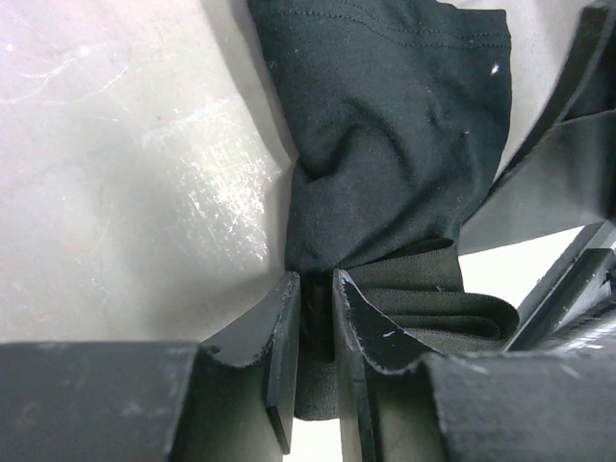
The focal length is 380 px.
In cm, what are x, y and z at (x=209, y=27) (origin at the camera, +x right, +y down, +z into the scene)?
(-3.7, -7.3, 13.4)

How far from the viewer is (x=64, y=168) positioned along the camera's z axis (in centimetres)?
11.2

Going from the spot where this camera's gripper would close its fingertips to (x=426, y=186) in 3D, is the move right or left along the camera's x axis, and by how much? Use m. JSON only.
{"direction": "right", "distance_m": 0.046}

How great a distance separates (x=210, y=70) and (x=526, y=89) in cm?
20.9

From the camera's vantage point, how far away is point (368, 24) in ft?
0.479

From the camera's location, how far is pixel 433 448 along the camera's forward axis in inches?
1.19

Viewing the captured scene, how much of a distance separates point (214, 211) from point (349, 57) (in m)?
0.077

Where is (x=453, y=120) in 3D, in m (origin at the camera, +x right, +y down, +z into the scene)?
(0.059, -0.047, 0.158)

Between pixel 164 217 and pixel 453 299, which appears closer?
pixel 164 217

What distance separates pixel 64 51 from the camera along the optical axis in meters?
0.111

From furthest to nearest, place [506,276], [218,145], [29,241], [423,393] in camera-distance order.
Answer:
[506,276], [218,145], [29,241], [423,393]

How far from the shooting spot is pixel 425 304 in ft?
0.489

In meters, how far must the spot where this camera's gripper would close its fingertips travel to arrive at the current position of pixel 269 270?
0.019

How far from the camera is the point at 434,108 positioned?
154 mm

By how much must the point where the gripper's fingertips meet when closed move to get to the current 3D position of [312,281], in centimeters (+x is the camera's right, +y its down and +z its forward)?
(-0.1, 0.0, -0.6)

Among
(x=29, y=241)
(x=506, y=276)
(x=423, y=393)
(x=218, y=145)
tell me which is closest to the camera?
(x=423, y=393)

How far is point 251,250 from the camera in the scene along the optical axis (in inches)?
5.71

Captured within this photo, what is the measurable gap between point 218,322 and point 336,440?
0.270 ft

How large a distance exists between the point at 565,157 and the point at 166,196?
0.169 m

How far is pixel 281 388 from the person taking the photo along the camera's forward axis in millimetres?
76

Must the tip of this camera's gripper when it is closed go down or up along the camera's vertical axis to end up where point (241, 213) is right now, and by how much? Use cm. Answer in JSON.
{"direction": "up", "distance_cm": 2.6}

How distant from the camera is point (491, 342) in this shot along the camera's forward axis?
0.486 feet

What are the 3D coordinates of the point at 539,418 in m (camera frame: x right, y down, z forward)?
(0.018, 0.015, 0.030)

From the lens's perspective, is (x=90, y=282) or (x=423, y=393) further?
(x=90, y=282)

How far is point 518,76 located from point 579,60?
8.6cm

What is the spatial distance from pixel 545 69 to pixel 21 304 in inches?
12.28
